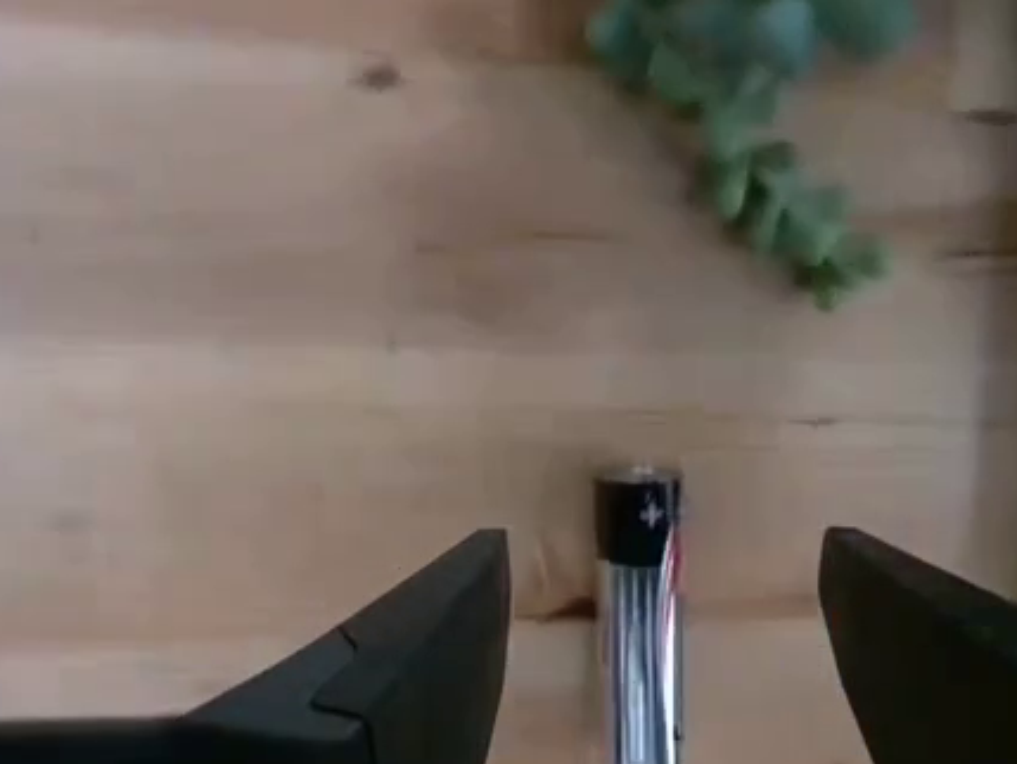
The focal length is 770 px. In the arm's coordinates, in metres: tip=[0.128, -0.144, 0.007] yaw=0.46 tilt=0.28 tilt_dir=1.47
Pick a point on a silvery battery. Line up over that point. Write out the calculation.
Silvery battery: at (641, 615)
Going straight down, the gripper lands at: (652, 529)
Error right in the picture ≈ -0.002 m
Error up in the picture ≈ -0.015 m
Picture right, in the arm's axes = (cos(yaw), sin(yaw)) = (cos(0.46), sin(0.46)) = (0.896, 0.444)
Picture up, in the arm's axes = (-sin(yaw), cos(yaw)) = (-0.444, 0.896)
Move = error right · picture right + error up · picture up = -0.002 · (0.896, 0.444) + (-0.015) · (-0.444, 0.896) = (0.005, -0.014) m
Goal = tip + move = (0.128, -0.144) + (0.005, -0.014) = (0.133, -0.158) m
Distance to move = √(0.005² + (-0.014)²) = 0.015 m
Lined up before the move (within 0.02 m)? 0.015 < 0.02, so yes
